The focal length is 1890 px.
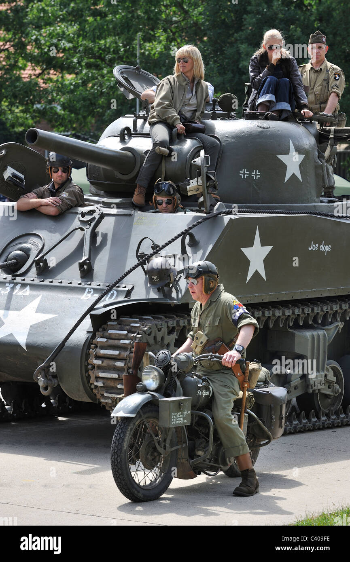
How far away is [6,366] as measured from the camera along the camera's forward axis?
17656 millimetres

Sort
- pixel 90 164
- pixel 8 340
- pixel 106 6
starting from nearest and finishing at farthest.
1. pixel 8 340
2. pixel 90 164
3. pixel 106 6

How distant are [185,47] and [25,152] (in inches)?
92.6

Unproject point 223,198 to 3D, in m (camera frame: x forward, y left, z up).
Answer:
(19.91, -0.51, 0.87)

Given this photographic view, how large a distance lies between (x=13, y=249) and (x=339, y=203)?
4.42 metres

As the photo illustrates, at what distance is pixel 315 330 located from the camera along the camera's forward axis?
20.2 m

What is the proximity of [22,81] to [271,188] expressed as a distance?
31509 millimetres

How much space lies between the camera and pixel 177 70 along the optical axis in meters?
19.8

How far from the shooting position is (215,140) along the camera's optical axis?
19.7 metres

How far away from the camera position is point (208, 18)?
150 ft

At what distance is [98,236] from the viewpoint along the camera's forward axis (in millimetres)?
18625

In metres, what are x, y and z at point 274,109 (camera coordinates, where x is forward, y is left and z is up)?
(21.41, -1.13, 1.95)

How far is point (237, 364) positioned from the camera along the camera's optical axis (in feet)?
46.7

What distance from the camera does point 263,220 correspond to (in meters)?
18.5

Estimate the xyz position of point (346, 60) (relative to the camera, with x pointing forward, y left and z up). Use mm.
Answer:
(42656, -3872, 4994)

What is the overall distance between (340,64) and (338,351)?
68.7 ft

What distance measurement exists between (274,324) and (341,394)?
191 centimetres

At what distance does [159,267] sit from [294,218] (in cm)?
316

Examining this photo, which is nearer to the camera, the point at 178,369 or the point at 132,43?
the point at 178,369

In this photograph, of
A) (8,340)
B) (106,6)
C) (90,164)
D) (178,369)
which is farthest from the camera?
(106,6)

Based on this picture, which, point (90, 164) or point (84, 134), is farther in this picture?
point (84, 134)

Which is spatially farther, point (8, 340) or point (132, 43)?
point (132, 43)

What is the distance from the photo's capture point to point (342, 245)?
21.0 meters
